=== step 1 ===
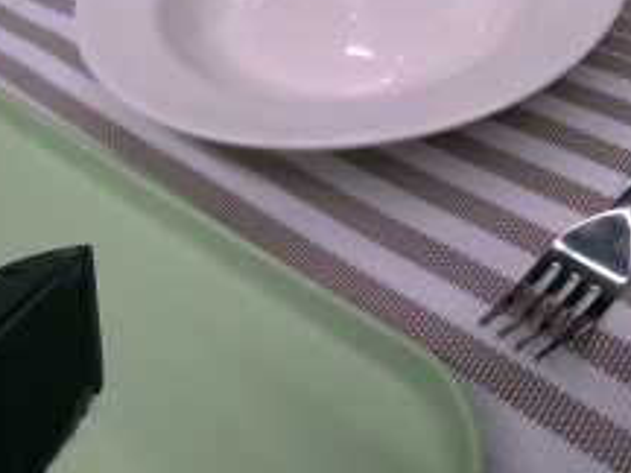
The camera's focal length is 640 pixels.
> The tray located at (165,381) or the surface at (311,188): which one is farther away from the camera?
The surface at (311,188)
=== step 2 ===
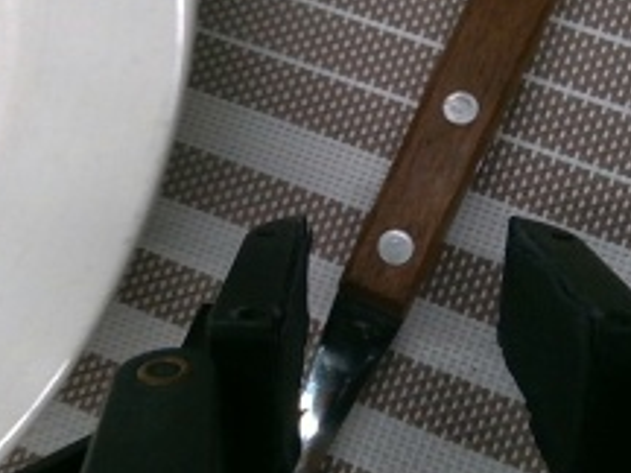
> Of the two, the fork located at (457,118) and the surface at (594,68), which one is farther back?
The surface at (594,68)
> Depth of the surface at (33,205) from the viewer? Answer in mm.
103 mm
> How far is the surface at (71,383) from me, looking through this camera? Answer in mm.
127 mm
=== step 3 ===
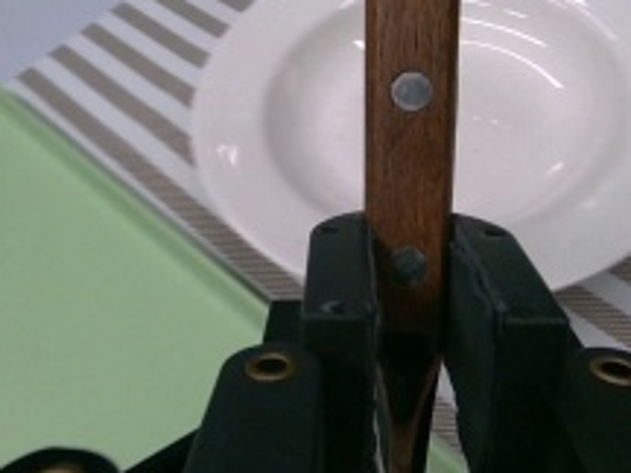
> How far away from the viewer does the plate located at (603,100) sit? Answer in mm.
259 mm
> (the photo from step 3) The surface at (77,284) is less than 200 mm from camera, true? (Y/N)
N
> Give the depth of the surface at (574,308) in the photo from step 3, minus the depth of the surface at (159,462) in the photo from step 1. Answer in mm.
65 mm
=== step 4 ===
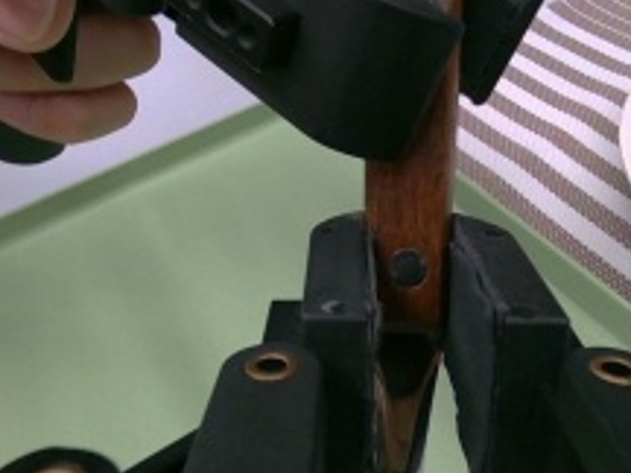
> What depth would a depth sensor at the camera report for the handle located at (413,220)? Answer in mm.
83 mm
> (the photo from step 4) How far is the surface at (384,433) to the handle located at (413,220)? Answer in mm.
32 mm
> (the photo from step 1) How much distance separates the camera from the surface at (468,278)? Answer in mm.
190 mm
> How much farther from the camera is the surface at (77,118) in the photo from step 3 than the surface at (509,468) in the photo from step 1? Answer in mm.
180 mm
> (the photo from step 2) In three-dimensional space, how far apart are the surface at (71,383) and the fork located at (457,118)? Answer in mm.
89 mm
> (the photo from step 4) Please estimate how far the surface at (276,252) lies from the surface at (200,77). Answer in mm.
168 mm
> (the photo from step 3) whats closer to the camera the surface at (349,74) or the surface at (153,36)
The surface at (349,74)
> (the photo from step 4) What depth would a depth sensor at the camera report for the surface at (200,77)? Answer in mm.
391 mm
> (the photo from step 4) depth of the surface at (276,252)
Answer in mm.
271 mm
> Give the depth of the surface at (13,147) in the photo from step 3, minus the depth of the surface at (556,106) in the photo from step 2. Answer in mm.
209 mm
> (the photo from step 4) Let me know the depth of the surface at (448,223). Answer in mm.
85 mm
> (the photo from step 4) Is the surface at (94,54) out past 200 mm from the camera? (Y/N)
N
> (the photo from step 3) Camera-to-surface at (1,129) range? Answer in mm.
336 mm
